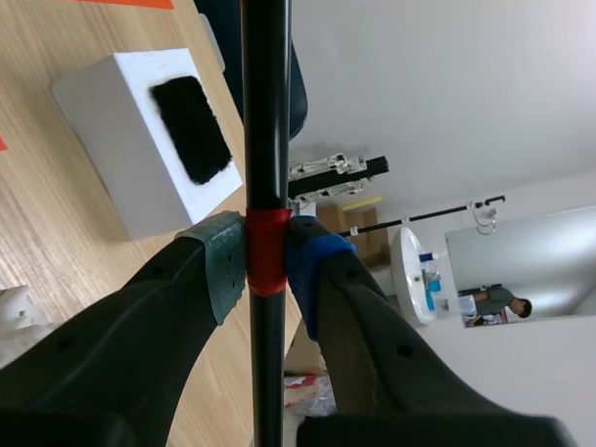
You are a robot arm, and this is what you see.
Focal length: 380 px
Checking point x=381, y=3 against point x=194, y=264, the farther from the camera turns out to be point x=381, y=3.
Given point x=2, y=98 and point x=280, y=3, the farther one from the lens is point x=2, y=98.
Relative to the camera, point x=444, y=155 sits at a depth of seven feet.
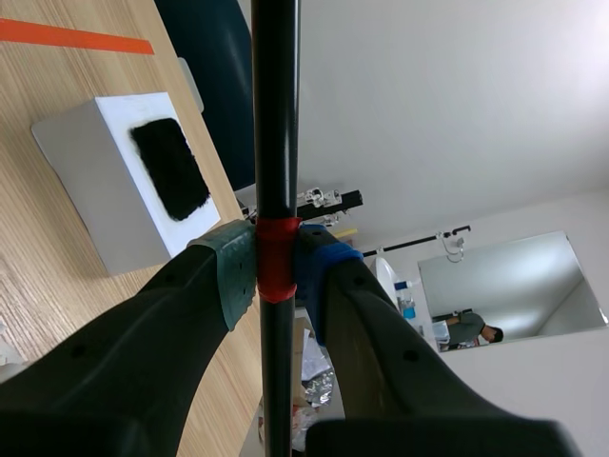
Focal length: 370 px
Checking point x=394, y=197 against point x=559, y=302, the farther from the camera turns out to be point x=559, y=302.
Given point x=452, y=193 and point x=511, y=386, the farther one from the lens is point x=452, y=193.
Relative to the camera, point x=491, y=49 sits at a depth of five feet.
